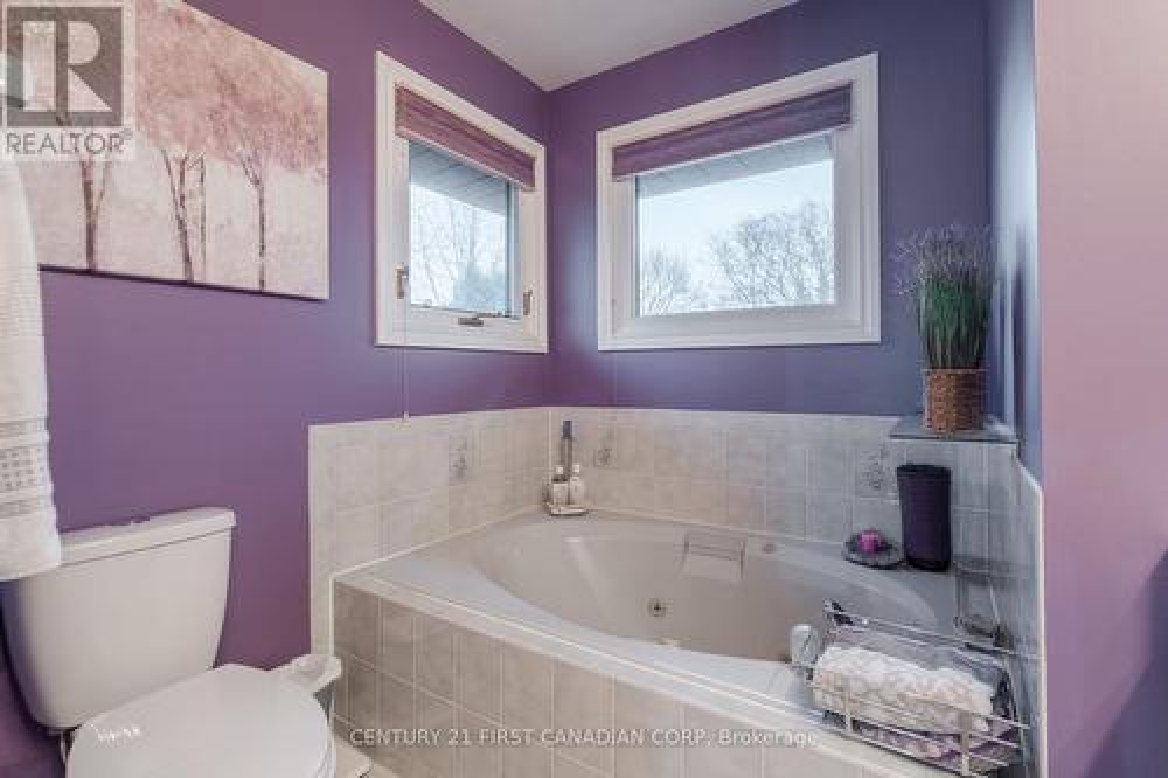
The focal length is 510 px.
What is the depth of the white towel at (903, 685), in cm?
85.0
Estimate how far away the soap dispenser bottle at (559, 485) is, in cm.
228.6
